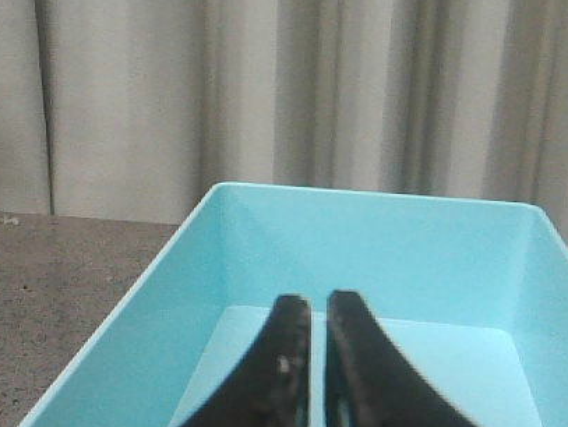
1. Pixel [398, 408] — depth?
(A) 0.116 m
(B) 0.034 m
(C) 0.052 m
(D) 0.078 m
D
2. Of pixel [385, 32] and pixel [49, 406], which lies nearer to the camera?
(A) pixel [385, 32]
(B) pixel [49, 406]
B
3. I'd like to know which is nearer the camera: pixel [299, 401] or pixel [271, 60].
(A) pixel [271, 60]
(B) pixel [299, 401]
B
